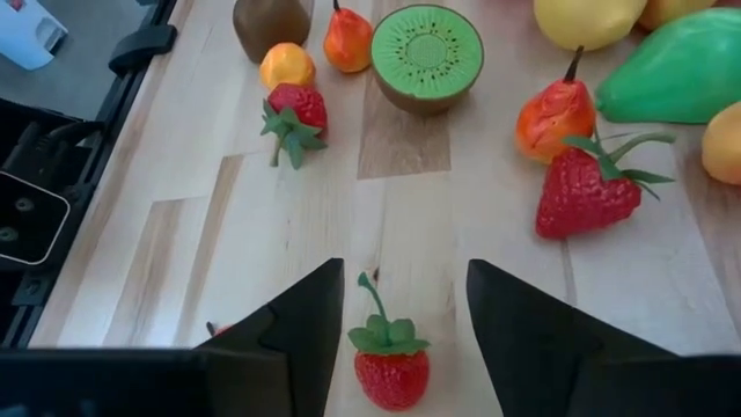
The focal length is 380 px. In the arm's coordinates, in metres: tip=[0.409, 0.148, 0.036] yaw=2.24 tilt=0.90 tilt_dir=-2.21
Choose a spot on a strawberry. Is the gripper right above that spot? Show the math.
Strawberry: pixel (391, 360)
Where the gripper would land: (434, 311)
Offset right in the picture ≈ -0.014 m
Offset up in the picture ≈ -0.019 m
Picture right, in the arm's axes = (cos(yaw), sin(yaw)) = (cos(2.24), sin(2.24)) = (-0.620, 0.784)
Picture up, in the arm's axes = (-sin(yaw), cos(yaw)) = (-0.784, -0.620)
Move = offset right × picture right + offset up × picture up = -0.014 × (-0.620, 0.784) + (-0.019) × (-0.784, -0.620) = (0.024, 0.001) m
New position = tip + move = (0.409, 0.148) + (0.024, 0.001) = (0.433, 0.149) m
Length of the move = √(0.024² + 0.001²) = 0.024 m
Lined up (within 0.02 m)? 0.024 ≥ 0.02, so no
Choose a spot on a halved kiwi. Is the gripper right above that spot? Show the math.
Halved kiwi: pixel (425, 46)
Where the gripper would land: (434, 311)
Offset right in the picture ≈ 0.010 m (measured parallel to the ground, though from here the point appears left of the landing spot)
Offset up in the picture ≈ 0.109 m
Picture right, in the arm's axes = (cos(yaw), sin(yaw)) = (cos(2.24), sin(2.24)) = (-0.620, 0.784)
Picture up, in the arm's axes = (-sin(yaw), cos(yaw)) = (-0.784, -0.620)
Move = offset right × picture right + offset up × picture up = 0.010 × (-0.620, 0.784) + 0.109 × (-0.784, -0.620) = (-0.092, -0.060) m
New position = tip + move = (0.409, 0.148) + (-0.092, -0.060) = (0.317, 0.088) m
Length of the move = √((-0.092)² + (-0.060)²) = 0.110 m
Lined up (within 0.02 m)? 0.110 ≥ 0.02, so no
